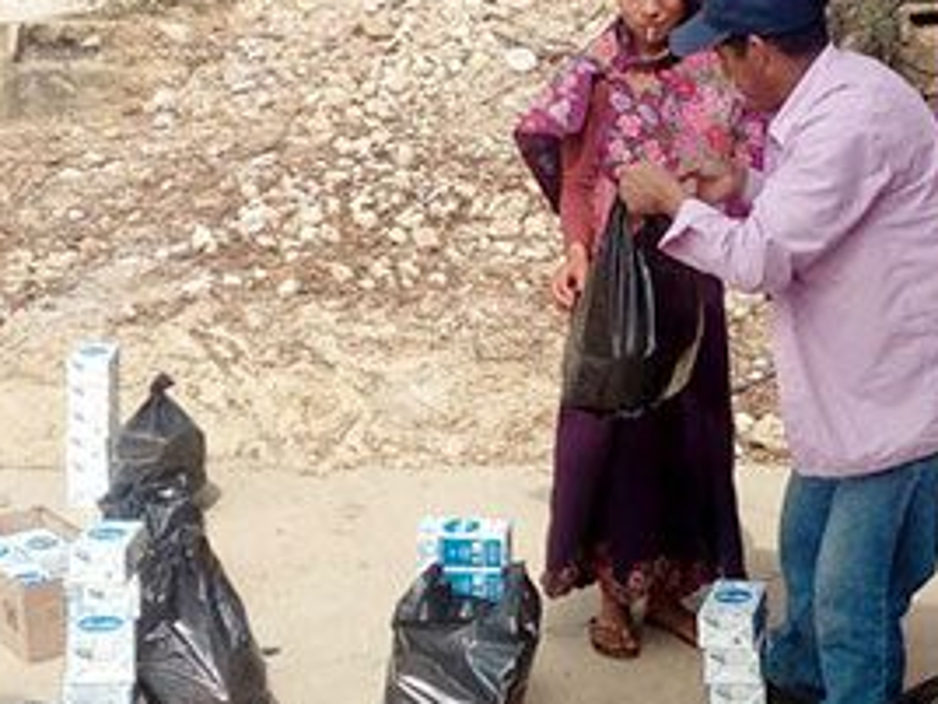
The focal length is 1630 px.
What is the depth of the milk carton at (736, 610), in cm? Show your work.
Opposite edges: (720, 580), (720, 650)
Actual size: about 14.0 cm
Size in the image = 650 - 580 = 70 px
Depth = focal length * actual size / size in the image = 1630 * 14.0 / 70 = 326.0 cm
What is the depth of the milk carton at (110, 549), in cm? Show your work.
Opposite edges: (70, 551), (141, 551)
Actual size: about 13.3 cm
Size in the image = 141 - 70 = 71 px
Depth = focal length * actual size / size in the image = 1630 * 13.3 / 71 = 305.3 cm
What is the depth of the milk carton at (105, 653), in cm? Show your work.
Opposite edges: (65, 649), (137, 649)
Actual size: about 13.1 cm
Size in the image = 137 - 65 = 72 px
Depth = focal length * actual size / size in the image = 1630 * 13.1 / 72 = 296.6 cm
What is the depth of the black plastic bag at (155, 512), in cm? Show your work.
Opposite edges: (102, 515), (208, 502)
Actual size: about 29.4 cm
Size in the image = sqrt((208 - 102)^2 + (515 - 502)^2) = 107 px
Depth = focal length * actual size / size in the image = 1630 * 29.4 / 107 = 447.9 cm
